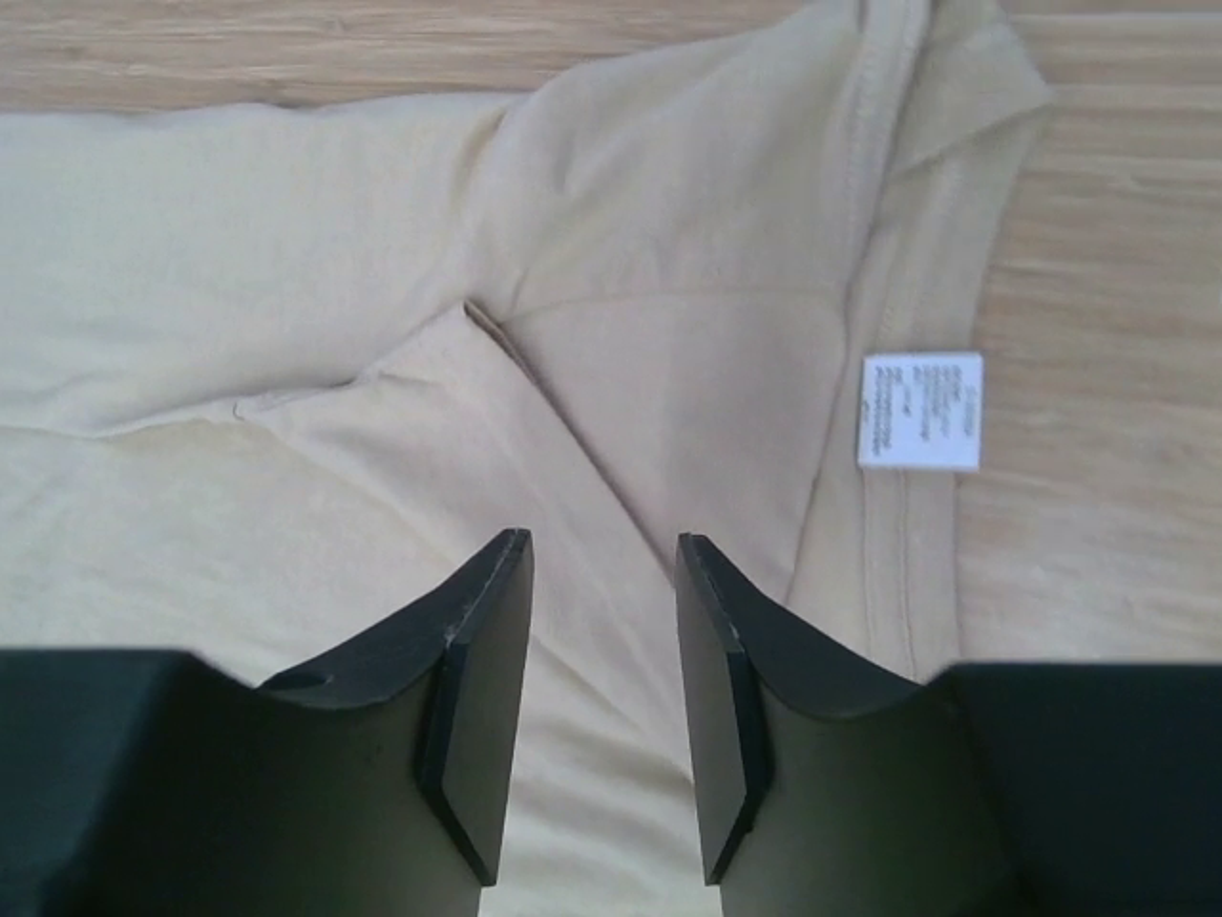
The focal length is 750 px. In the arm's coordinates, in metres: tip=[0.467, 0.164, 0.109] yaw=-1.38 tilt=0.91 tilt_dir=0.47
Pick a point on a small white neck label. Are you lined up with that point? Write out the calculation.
Small white neck label: at (923, 400)
Where the gripper would land if lowered vertically: (697, 515)
Offset right in the image ≈ 0.064 m
Offset up in the image ≈ 0.033 m
Image right, in the arm's axes = (cos(yaw), sin(yaw)) = (cos(-1.38), sin(-1.38)) = (0.190, -0.982)
Image up, in the arm's axes = (-sin(yaw), cos(yaw)) = (0.982, 0.190)
Move = offset right · image right + offset up · image up = 0.064 · (0.190, -0.982) + 0.033 · (0.982, 0.190) = (0.045, -0.057) m
Goal = tip + move = (0.467, 0.164) + (0.045, -0.057) = (0.512, 0.107) m
Length of the move = √(0.045² + (-0.057)²) = 0.073 m
Lined up (within 0.02 m)? 0.073 ≥ 0.02, so no
